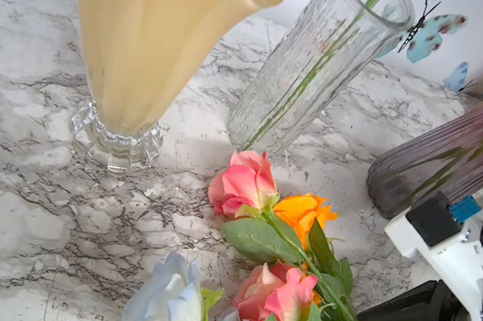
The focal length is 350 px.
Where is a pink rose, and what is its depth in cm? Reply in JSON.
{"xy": [241, 190], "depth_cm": 30.8}
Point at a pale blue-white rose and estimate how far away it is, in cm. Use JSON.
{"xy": [164, 312], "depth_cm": 21.3}
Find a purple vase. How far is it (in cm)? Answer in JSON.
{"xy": [461, 155], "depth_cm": 37.5}
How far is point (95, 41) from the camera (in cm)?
22.3
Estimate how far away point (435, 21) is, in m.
0.58
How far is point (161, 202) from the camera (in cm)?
34.8
